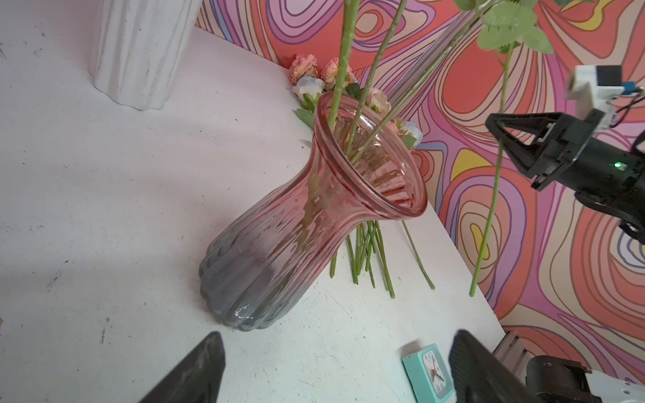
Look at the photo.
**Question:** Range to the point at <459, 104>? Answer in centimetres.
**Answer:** 77.4cm.

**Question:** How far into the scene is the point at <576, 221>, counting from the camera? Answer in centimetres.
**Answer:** 57.9cm.

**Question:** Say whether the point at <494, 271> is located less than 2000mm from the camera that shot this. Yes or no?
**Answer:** Yes.

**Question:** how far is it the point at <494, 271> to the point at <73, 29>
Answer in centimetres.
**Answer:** 91.7cm.

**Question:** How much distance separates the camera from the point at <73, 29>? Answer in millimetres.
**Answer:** 353mm.

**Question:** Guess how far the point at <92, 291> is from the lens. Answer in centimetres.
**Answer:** 23.3cm.

